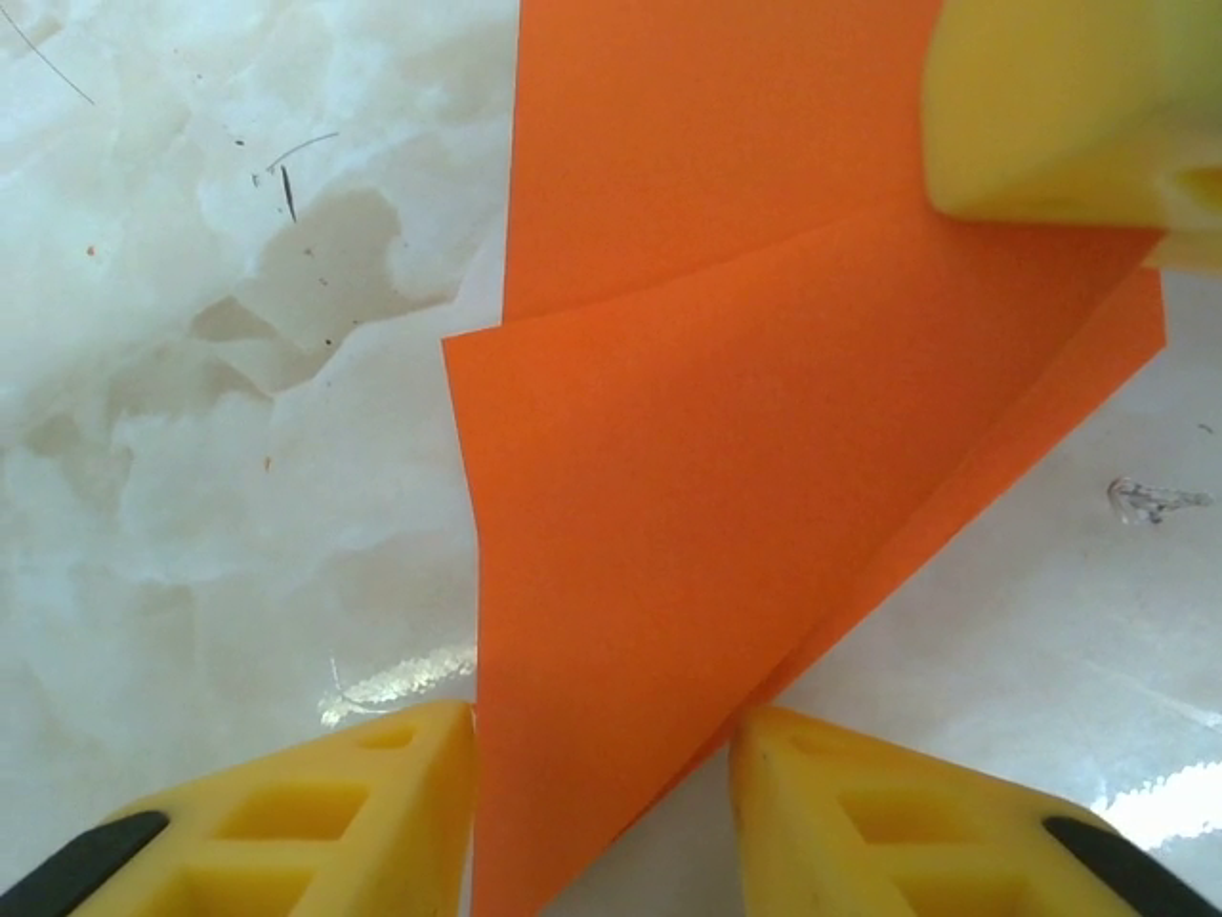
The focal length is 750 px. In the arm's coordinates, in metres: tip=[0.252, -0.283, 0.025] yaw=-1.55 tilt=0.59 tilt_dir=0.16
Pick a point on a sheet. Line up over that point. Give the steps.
Sheet: pixel (726, 480)
Going straight down, the gripper lands at: (609, 727)
Offset right in the image ≈ 0.016 m
Offset up in the image ≈ 0.033 m
Image right, in the arm's axes = (cos(yaw), sin(yaw)) = (cos(-1.55), sin(-1.55)) = (0.021, -1.000)
Image up, in the arm's axes = (-sin(yaw), cos(yaw)) = (1.000, 0.021)
Move = offset right × image right + offset up × image up = 0.016 × (0.021, -1.000) + 0.033 × (1.000, 0.021) = (0.033, -0.015) m
New position = tip + move = (0.252, -0.283) + (0.033, -0.015) = (0.285, -0.298) m
Distance to move = √(0.033² + (-0.015)²) = 0.036 m
Lined up before moving (within 0.02 m)? 0.036 ≥ 0.02, so no
